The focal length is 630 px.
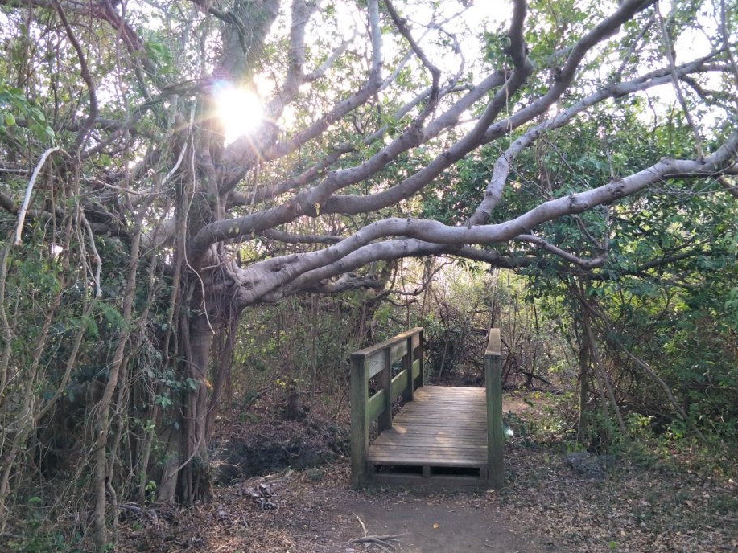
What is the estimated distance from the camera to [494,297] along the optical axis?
1226cm

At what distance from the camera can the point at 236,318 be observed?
6555 mm

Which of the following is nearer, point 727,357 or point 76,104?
point 76,104

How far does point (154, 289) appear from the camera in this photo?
5.20 metres

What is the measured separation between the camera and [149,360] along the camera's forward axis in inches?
208

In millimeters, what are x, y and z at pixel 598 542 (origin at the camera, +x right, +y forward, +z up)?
(1861, 5075, -2163)

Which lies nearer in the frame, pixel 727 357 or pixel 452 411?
pixel 727 357

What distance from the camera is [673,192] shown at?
611 centimetres

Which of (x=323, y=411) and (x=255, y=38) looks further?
(x=323, y=411)

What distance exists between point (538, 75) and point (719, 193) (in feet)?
8.14

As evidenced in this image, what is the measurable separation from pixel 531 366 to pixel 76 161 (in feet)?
33.8

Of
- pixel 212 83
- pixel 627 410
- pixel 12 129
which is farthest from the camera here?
pixel 627 410

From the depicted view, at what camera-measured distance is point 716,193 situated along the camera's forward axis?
23.1 feet

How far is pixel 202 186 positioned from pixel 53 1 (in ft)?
6.94

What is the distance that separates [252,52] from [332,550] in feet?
14.6

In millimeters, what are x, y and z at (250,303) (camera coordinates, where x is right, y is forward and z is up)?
(-1231, 6540, -280)

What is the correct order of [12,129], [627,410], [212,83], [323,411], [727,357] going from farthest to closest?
[323,411] > [627,410] > [727,357] > [212,83] > [12,129]

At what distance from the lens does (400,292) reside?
10.7m

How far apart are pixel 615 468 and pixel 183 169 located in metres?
5.43

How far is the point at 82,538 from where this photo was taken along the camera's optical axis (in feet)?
15.1

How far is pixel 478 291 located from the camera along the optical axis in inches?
503

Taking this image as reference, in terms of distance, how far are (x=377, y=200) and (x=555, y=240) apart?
2.85 metres

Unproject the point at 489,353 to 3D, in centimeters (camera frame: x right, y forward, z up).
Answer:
(129, 670, -82)
